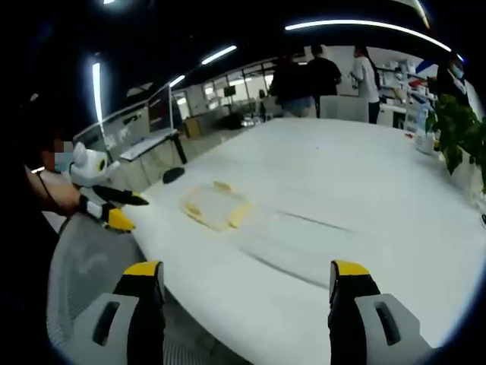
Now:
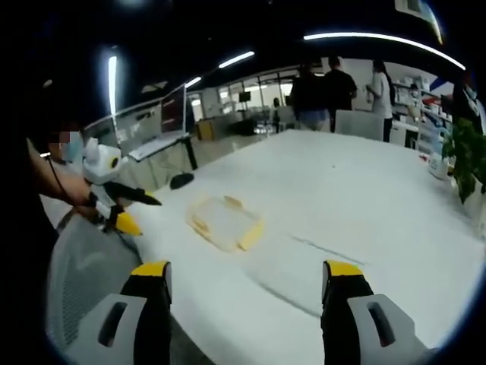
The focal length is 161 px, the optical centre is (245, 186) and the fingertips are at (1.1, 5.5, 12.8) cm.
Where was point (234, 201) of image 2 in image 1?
[223, 186]
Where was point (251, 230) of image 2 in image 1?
[241, 209]
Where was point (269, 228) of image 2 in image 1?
[258, 206]
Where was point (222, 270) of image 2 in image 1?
[216, 247]
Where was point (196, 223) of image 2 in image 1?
[189, 209]
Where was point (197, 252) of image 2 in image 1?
[191, 234]
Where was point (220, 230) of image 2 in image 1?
[211, 212]
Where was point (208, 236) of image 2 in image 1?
[200, 219]
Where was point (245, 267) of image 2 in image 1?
[237, 242]
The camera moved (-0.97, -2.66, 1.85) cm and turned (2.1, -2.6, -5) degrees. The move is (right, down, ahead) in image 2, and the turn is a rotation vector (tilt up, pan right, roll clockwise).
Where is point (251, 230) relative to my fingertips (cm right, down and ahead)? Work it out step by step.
Same point in image 1: (241, 209)
Lens distortion: small
Without the rotation = (241, 209) rotated by (-2.1, 2.6, 5) degrees = (246, 215)
Parallax in y = 215 − 230 = -15 px
Pixels from centre = 215 − 186 = 29 px
Depth = (focal length × move down − pixels from centre × move ahead) / parallax = (161 × (-2.66) − 29 × 1.85) / (-15) = (-428.26 − 53.65) / (-15) = -481.91 / (-15) = 32.1 cm
Right of the camera ≈ 1.3 cm
Down from the camera ≈ 8.9 cm
Offset = (right, down, depth) − fingertips = (1.3, 8.9, 32.1) − (1.1, 5.5, 12.8) = (0.2, 3.4, 19.3) cm
Between the fingers? no
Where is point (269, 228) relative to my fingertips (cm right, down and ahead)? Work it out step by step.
Same point in image 1: (258, 206)
Lens distortion: too large to triangulate
Depth ≈ 31.0 cm
Right of the camera ≈ 4.9 cm
Down from the camera ≈ 8.3 cm
Offset = (right, down, depth) − fingertips = (4.9, 8.3, 31.0) − (1.1, 5.5, 12.8) = (3.8, 2.8, 18.2) cm
Between the fingers? no
